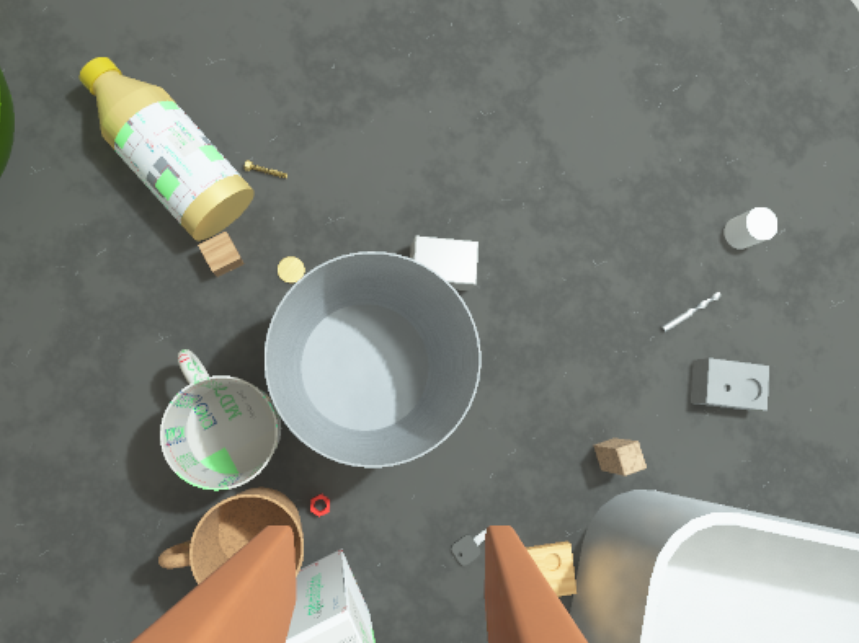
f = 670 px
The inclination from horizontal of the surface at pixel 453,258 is 0 degrees.
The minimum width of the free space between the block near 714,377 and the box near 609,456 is 8.5 centimeters.
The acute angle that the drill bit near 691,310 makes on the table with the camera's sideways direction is 30 degrees.
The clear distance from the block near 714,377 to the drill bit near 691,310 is 3.7 centimeters.
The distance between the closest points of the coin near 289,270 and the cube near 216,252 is 2.9 centimeters.
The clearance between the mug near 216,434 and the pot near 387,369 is 0.9 centimeters.
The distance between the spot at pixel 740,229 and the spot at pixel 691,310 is 8.9 centimeters.
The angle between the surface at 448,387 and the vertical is 11 degrees.
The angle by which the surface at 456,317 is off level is 86 degrees.
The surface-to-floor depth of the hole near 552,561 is 0.4 centimeters.
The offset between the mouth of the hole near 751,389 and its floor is 0.5 centimeters.
